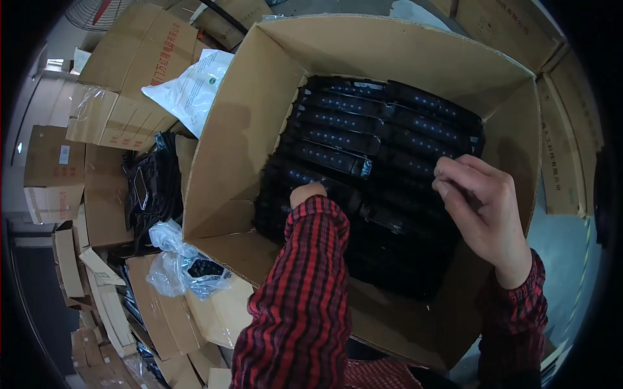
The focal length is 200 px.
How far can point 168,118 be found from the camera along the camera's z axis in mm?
496

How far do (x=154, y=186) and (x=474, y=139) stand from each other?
0.899m

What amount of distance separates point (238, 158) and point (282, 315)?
0.366 metres

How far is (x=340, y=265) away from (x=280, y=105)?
1.436 feet

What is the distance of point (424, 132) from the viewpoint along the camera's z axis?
40.8 cm

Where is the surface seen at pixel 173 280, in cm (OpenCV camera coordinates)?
(-53.8, 33.0, 62.3)

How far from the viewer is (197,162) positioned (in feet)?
1.105

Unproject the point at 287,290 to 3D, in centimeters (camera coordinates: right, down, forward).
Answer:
(-1.8, 8.8, 17.6)

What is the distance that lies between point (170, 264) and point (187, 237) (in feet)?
1.497

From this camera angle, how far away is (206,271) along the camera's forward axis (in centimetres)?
62.5

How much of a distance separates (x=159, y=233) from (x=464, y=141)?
0.887 metres

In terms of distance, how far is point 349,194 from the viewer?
1.309 ft

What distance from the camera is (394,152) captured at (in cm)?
43.2

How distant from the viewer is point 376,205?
0.440 m

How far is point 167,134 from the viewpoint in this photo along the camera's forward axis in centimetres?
50.7

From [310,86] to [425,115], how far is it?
1.116 ft

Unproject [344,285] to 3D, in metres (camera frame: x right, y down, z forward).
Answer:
(0.047, 0.106, 0.226)

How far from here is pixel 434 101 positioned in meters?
0.381
